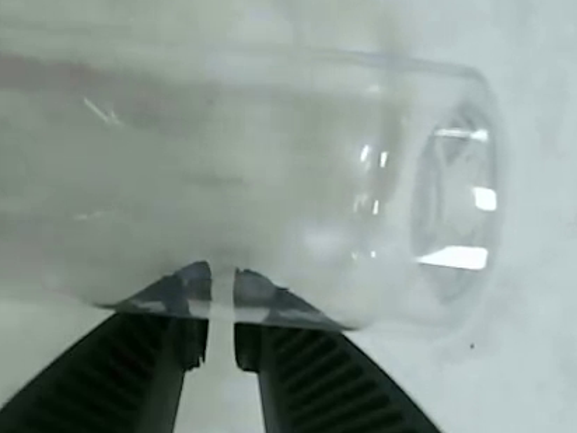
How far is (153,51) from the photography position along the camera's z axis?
112 mm

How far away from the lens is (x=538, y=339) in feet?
0.450

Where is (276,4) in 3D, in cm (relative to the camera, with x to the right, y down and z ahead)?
(-0.2, -3.7, 11.2)

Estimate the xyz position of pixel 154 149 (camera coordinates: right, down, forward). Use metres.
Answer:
(-0.025, -0.013, 0.118)

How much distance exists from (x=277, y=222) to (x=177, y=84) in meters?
0.033

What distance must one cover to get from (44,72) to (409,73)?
0.066 m

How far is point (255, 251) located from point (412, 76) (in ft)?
0.146

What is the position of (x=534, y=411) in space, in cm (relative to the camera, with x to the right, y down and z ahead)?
(5.4, 4.3, 14.3)

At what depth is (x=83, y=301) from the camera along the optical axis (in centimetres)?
12.8

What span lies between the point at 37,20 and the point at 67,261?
0.150ft

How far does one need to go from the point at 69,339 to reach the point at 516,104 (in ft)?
0.330

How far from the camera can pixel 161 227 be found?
12.3 cm

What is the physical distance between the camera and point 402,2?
114 millimetres

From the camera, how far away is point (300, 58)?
0.115 meters

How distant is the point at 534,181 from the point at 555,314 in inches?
1.19

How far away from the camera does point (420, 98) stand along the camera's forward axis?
0.119 m

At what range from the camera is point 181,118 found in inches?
4.59

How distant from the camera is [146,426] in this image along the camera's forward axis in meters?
0.097
